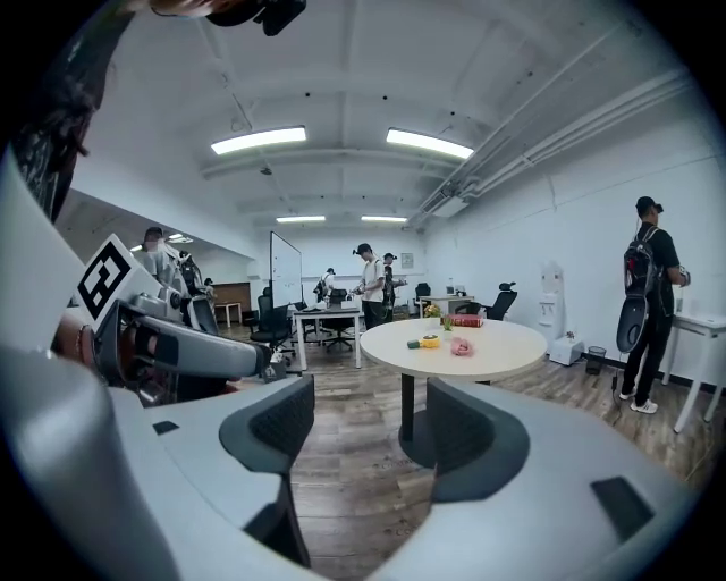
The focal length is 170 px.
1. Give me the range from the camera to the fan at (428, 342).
About 0.72 m.
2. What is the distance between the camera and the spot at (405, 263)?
About 5.73 m.
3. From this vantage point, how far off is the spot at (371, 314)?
About 2.63 m from the camera.
